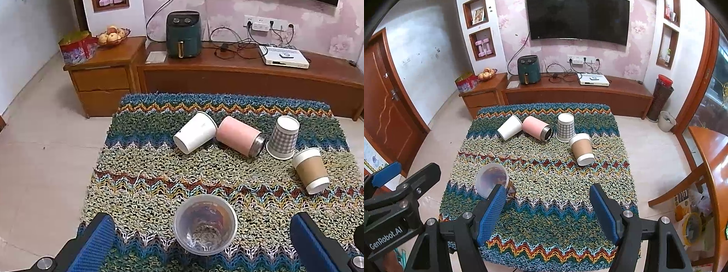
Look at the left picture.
Operator: Which is the far one, the white paper cup @ (196, 132) or the brown sleeved cup @ (311, 170)?
Robot: the white paper cup
Operator: The pink tumbler @ (240, 136) is how far from the camera?
Robot: 49.7 cm
Operator: Looking at the white paper cup @ (196, 132), how wide is it?
Robot: 6.2 cm
Operator: How much distance separates the camera from the upside-down checked cup @ (283, 138)?
Robot: 48.4 cm
